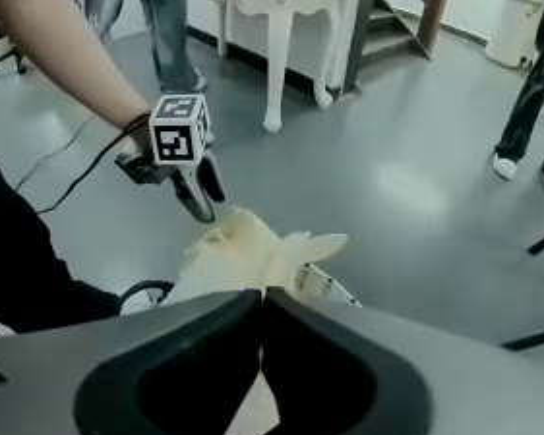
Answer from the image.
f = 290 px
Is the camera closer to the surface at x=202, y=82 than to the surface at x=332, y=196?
No.

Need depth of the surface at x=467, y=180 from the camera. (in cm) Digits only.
117.0

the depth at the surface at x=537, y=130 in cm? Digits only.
143.8

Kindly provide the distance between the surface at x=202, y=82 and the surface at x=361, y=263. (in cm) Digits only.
139.1

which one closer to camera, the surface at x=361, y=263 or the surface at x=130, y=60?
surface at x=361, y=263

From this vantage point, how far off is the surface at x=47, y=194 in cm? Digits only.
107.4

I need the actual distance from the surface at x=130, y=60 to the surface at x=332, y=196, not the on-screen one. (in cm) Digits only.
178.7

